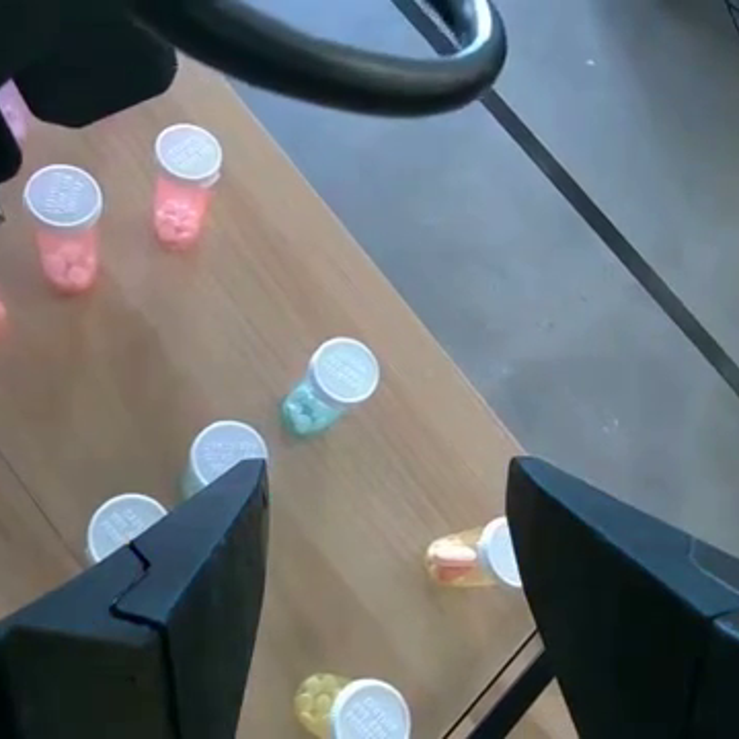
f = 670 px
What is the projected distance from the fingertips to the white cap at (64, 193) along the approach direction? [m]
Answer:
0.154 m
What is the projected distance from the fingertips to the pink bottle at (187, 150) along the approach direction? [m]
Answer:
0.185 m
State whether the pink bottle at (187, 150) appears left or right of the gripper.
Answer:
Left
Where do I need to move, side to side and up and down, to be pointing at the white cap at (64, 193)? [m]
Answer:
Left 0.110 m and up 0.031 m
